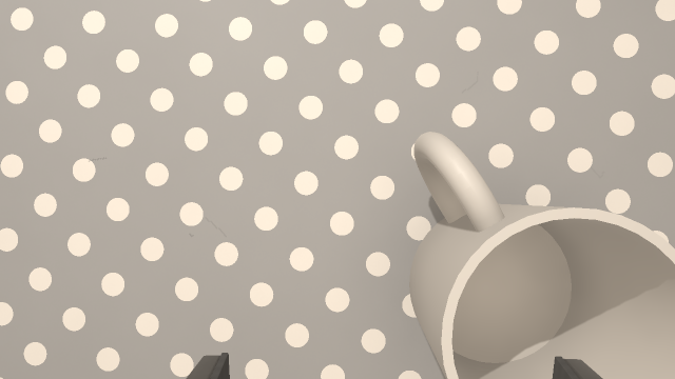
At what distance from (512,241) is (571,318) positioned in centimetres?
4.1

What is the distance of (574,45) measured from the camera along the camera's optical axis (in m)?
0.226

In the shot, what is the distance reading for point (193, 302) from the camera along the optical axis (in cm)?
23.2

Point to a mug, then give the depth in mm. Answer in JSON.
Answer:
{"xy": [537, 282], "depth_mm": 221}

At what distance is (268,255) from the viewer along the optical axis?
230 millimetres

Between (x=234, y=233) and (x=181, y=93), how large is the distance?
0.072 m

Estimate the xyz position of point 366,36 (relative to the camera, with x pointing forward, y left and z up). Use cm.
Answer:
(23.0, -1.4, 7.3)

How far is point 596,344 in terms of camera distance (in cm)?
18.9

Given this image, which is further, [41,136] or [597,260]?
[41,136]

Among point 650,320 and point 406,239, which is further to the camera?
point 406,239

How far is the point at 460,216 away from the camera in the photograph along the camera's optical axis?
0.200m

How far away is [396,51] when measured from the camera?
0.752 ft

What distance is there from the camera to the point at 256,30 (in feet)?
0.763

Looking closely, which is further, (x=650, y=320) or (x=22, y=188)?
(x=22, y=188)

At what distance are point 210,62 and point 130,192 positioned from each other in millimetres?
73

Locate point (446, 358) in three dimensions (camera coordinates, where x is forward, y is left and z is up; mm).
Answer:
(138, -31, -48)

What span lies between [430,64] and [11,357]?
0.246 meters

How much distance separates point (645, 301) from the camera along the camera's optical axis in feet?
0.532
